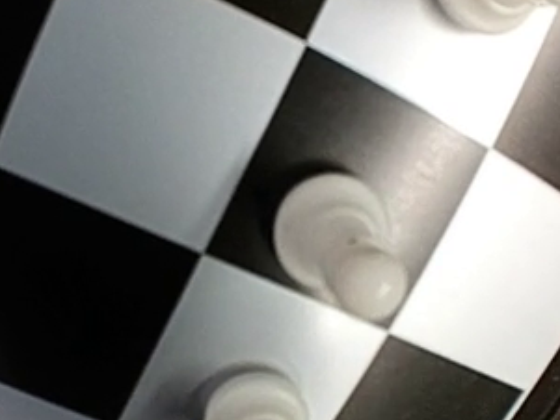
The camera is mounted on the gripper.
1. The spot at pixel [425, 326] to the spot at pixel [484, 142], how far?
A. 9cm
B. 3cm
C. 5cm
B
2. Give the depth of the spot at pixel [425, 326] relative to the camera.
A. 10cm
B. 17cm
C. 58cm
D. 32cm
A
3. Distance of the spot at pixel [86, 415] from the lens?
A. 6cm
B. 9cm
B
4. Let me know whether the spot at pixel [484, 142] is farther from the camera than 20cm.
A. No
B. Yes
A
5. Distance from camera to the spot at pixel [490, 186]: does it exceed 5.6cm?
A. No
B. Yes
B
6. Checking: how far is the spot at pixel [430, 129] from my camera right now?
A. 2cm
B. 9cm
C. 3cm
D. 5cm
B
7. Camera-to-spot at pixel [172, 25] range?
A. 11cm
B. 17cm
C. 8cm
C
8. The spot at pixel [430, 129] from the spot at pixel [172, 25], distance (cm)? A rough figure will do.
4cm
